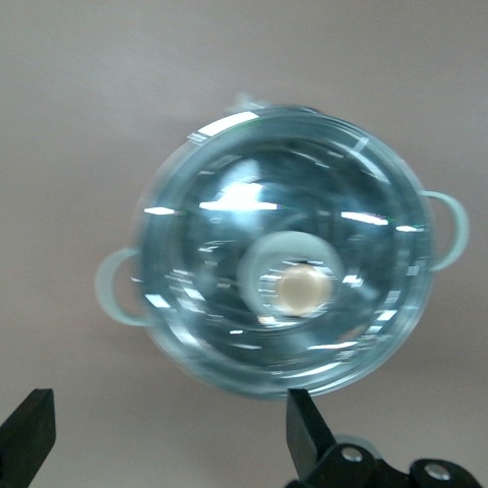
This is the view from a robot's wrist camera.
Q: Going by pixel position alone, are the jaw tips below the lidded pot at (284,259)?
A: yes
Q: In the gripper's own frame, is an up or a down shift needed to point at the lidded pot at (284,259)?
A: up
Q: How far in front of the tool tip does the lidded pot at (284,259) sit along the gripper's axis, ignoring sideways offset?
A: ~13.0 cm
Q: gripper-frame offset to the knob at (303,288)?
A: 8.9 cm to the right, 2.2 cm up and 12.7 cm forward
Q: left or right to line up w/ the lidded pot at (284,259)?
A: right
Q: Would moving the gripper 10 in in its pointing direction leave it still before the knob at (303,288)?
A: no
